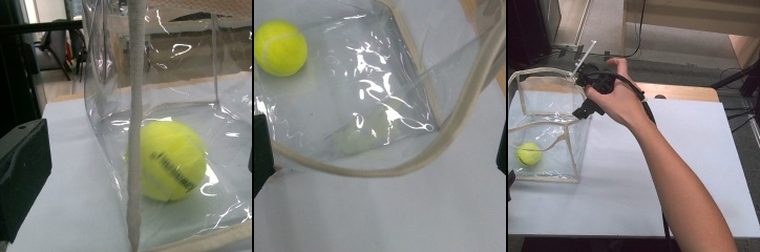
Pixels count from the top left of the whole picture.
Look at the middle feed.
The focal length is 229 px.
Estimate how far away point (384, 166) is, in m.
0.31
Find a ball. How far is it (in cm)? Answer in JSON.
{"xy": [279, 47], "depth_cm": 27.2}
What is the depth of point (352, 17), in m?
0.35
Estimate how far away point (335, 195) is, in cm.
29.7
